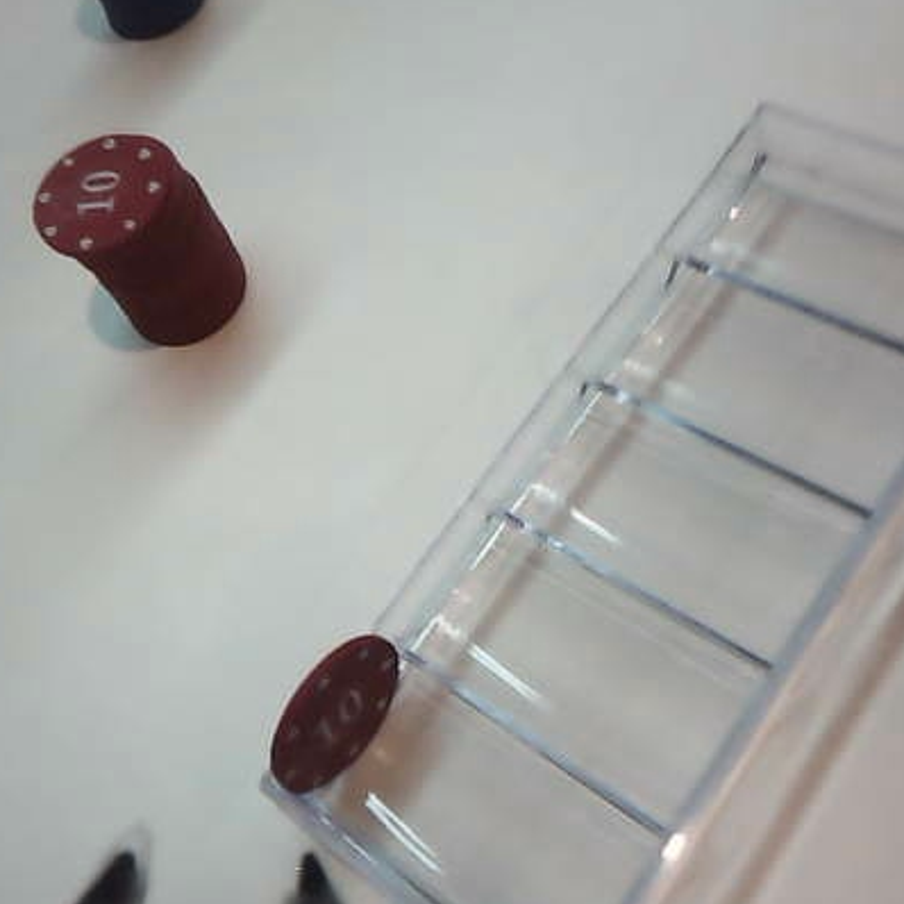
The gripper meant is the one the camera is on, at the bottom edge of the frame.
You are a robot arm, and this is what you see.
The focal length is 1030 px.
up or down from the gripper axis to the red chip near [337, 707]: down
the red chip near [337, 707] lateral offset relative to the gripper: right by 1.3 cm
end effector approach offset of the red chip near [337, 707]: 10.4 cm
